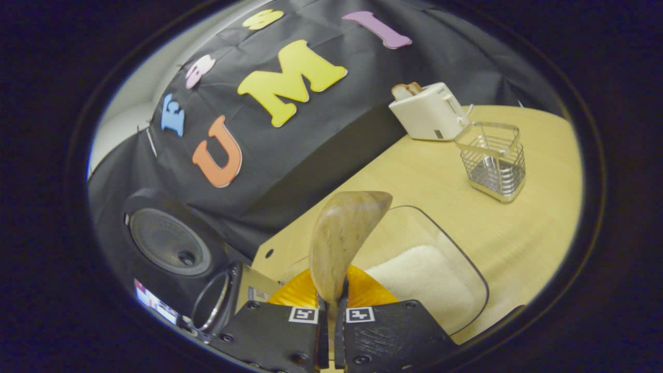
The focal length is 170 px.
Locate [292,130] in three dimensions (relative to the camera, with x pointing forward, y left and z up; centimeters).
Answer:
(58.4, 13.7, 30.8)

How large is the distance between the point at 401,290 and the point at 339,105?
628 millimetres

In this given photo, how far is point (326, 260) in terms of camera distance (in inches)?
3.40

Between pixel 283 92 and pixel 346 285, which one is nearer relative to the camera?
pixel 346 285

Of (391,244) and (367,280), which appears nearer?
(367,280)

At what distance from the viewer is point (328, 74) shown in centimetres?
44.5

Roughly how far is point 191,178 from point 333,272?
1.010 m

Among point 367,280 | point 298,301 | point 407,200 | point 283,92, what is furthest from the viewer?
point 283,92

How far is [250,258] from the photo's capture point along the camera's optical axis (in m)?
0.963

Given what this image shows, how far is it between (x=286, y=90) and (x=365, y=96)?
0.965 ft

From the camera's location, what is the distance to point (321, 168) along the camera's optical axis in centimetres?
66.2

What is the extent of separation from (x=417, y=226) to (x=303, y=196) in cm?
54.2

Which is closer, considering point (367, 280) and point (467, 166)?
point (367, 280)

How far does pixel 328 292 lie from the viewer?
0.289 feet

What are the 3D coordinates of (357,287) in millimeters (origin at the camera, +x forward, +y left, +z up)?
(100, -19, -65)

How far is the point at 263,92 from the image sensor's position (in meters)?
0.499

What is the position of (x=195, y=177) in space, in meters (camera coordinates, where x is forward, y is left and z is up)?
(0.707, 0.731, 0.151)

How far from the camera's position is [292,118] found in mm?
561

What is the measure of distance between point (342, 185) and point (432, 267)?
0.507 metres

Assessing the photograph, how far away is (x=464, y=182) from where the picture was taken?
0.255 m

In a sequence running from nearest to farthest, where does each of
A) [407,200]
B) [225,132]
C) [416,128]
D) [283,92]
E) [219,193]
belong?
[407,200] < [416,128] < [283,92] < [225,132] < [219,193]

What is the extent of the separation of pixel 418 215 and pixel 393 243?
0.078m

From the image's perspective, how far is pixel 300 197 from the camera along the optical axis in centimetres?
73.7
